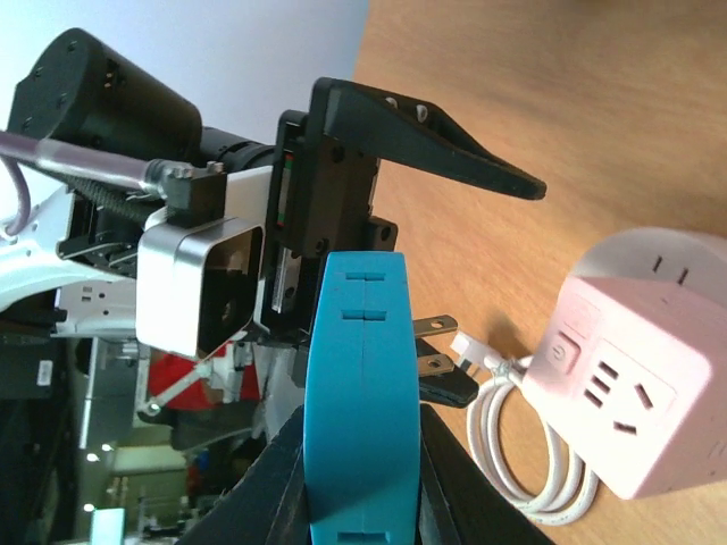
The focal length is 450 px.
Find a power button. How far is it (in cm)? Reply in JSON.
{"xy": [561, 351], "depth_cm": 17.2}
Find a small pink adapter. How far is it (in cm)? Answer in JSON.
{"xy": [627, 374], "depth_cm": 14.8}
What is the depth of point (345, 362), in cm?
7.4
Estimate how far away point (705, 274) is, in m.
0.18
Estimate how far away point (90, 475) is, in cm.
325.9
